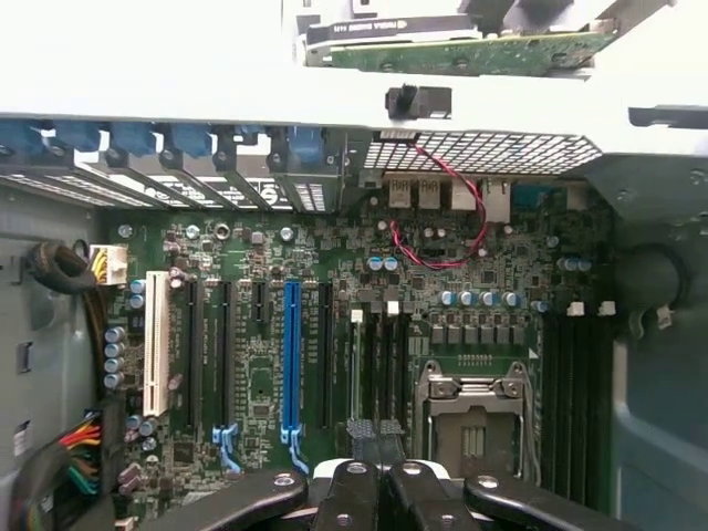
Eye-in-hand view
the spot at pixel column 242, row 349 distance to camera:
27.6 cm
depth reading for the spot at pixel column 180, row 276:
26.7 cm
greater camera distance (the spot at pixel column 28, row 479, the spot at pixel column 445, row 193):
the spot at pixel column 445, row 193
